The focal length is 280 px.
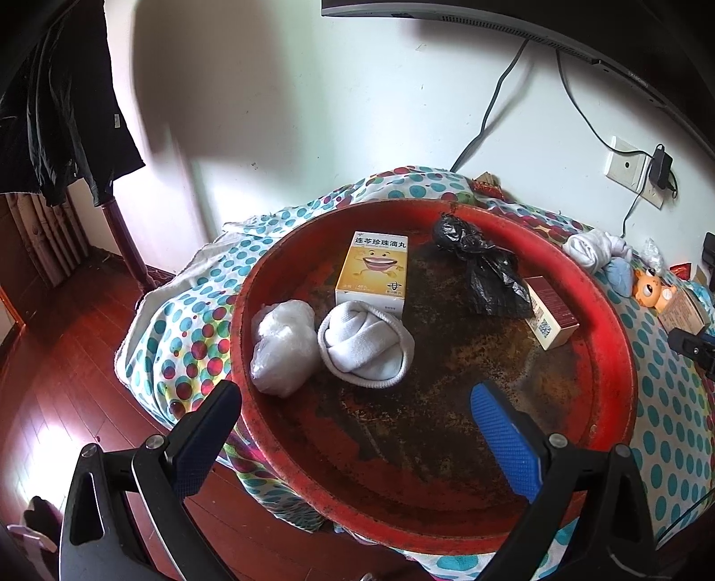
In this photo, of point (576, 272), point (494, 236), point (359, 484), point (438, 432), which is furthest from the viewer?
point (494, 236)

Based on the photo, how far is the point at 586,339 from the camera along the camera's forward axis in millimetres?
195

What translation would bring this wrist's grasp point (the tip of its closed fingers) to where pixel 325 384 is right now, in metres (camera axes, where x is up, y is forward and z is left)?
(-0.019, 0.045, 0.021)

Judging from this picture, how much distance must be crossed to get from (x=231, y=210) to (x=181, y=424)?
758 millimetres

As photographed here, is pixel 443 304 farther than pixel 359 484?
Yes

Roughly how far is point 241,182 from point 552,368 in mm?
731

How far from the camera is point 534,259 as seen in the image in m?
0.266

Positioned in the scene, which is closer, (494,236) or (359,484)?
(359,484)

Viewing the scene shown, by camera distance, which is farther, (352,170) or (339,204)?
(352,170)

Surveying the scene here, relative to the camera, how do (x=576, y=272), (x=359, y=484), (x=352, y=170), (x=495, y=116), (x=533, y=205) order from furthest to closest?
1. (x=352, y=170)
2. (x=533, y=205)
3. (x=495, y=116)
4. (x=576, y=272)
5. (x=359, y=484)

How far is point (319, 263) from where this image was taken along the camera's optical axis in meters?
0.267

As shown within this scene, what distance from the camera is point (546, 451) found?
58mm

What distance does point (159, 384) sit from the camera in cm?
29.2

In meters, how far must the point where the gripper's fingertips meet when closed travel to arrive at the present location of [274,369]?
0.045

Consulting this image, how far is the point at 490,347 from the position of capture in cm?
19.7

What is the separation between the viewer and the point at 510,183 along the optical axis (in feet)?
1.353

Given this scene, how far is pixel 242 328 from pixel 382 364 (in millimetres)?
88

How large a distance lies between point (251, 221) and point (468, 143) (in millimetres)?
535

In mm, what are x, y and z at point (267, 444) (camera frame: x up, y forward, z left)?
(-64, 109, 40)

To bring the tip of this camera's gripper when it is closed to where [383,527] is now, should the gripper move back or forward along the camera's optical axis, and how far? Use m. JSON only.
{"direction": "back", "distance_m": 0.047}

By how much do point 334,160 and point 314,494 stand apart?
1.829 feet

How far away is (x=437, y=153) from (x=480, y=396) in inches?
18.25

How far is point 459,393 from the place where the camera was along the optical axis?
17.0cm

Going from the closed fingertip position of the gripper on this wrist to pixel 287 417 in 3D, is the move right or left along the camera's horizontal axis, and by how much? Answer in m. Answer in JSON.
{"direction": "left", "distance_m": 0.043}

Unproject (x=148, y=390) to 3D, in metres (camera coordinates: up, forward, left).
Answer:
(-0.125, 0.297, 0.299)

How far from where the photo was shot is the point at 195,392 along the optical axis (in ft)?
0.989

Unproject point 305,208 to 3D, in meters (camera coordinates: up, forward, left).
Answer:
(0.210, 0.574, 0.112)
